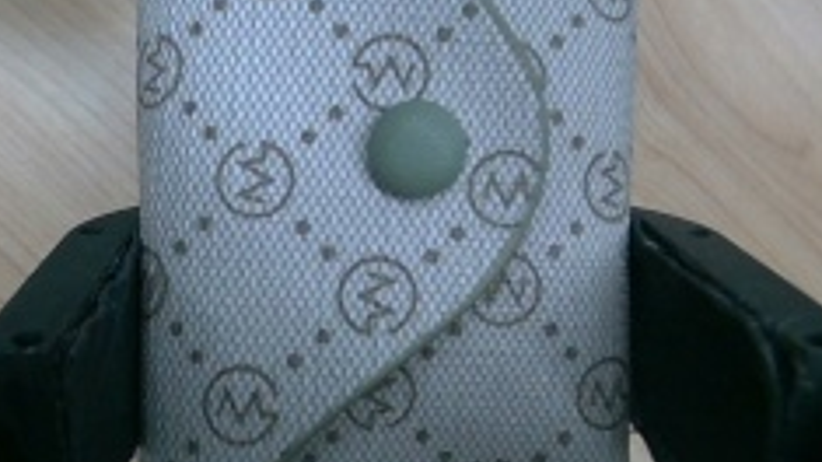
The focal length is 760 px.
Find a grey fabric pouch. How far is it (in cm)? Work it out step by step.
Location: (386, 141)
Edge pixels: (145, 169), (627, 169)
Apparent span = 627 - 145 = 482 px
Physical span ≈ 5.3 cm
Depth = focal length × physical span / apparent span = 760 × 5.3 / 482 = 8.4 cm
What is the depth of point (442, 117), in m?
0.080
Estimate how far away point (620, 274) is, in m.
0.086
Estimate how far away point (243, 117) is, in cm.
8.1
